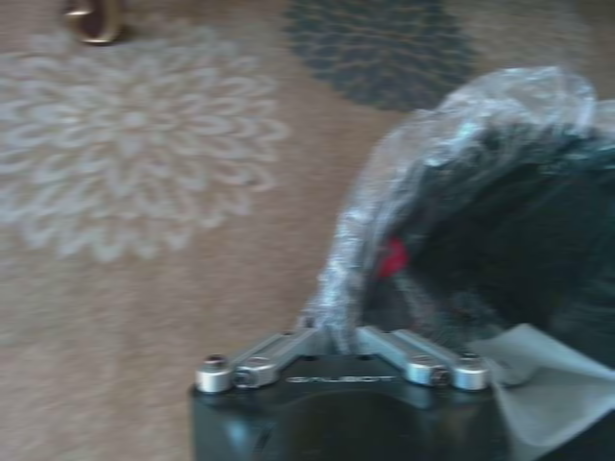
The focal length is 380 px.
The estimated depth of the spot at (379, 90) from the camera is 26.4 inches.
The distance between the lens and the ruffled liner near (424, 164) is 6.4 inches.
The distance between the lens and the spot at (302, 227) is 21.4 inches.
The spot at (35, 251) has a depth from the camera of 18.5 inches.
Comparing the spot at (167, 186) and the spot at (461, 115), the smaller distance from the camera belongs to the spot at (461, 115).
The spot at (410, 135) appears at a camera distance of 6.6 inches.
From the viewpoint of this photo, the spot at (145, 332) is 17.9 inches away.
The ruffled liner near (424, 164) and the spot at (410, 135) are 0.6 inches apart.
